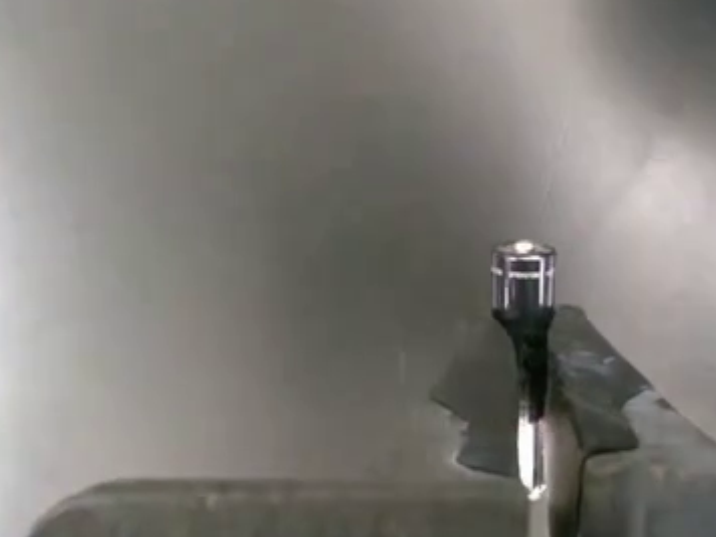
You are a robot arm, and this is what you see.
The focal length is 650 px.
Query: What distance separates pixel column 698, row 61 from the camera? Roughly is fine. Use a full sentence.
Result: From the lens, pixel column 698, row 61 is about 14 cm away.
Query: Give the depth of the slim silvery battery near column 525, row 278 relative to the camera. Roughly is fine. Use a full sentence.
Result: The distance from the camera to the slim silvery battery near column 525, row 278 comes out to 10 cm.
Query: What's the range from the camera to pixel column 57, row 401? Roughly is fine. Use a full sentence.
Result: Measured from the camera, pixel column 57, row 401 is 18 cm away.
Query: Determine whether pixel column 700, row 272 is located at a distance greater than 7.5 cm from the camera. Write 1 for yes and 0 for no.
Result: 1
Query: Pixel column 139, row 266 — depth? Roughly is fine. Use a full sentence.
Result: From the viewpoint of this photo, pixel column 139, row 266 is 17 cm away.
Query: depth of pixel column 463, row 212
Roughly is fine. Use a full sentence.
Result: The distance from the camera to pixel column 463, row 212 is 15 cm.
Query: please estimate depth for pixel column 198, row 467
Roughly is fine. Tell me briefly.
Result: The depth at pixel column 198, row 467 is 17 cm.
